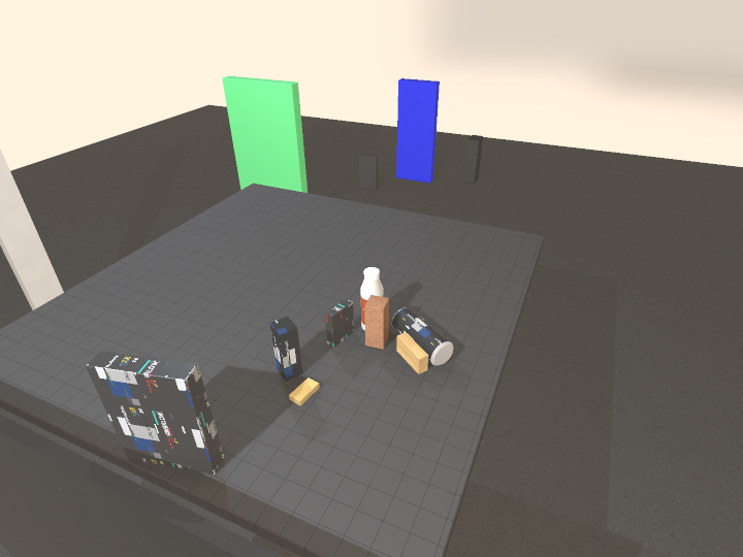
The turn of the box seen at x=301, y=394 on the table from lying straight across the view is 56°.
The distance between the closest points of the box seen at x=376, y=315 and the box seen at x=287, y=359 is 14 centimeters.
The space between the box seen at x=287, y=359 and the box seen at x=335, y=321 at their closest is 8 centimeters.
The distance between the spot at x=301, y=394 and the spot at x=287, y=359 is 7 centimeters.
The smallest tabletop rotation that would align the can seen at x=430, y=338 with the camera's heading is 32°.
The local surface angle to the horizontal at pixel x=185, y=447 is 90°.
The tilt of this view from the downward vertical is 57°.
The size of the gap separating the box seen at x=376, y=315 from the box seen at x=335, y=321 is 4 centimeters.
